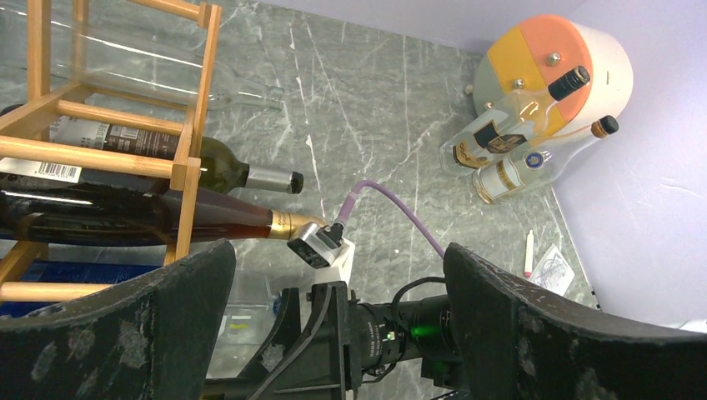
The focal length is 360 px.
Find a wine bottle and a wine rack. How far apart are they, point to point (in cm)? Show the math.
Wine bottle: pixel (511, 122), depth ≈ 57.2 cm
Wine rack: pixel (25, 122), depth ≈ 25.0 cm
Offset across the image ≈ 48.9 cm
Depth offset = 57.2 − 25.0 = 32.2 cm
Total distance = √(offset across the image² + depth offset²) = √(48.9² + 32.2²) = 58.5 cm
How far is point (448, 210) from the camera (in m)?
0.669
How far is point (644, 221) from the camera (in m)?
0.737
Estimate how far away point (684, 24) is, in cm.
67.0
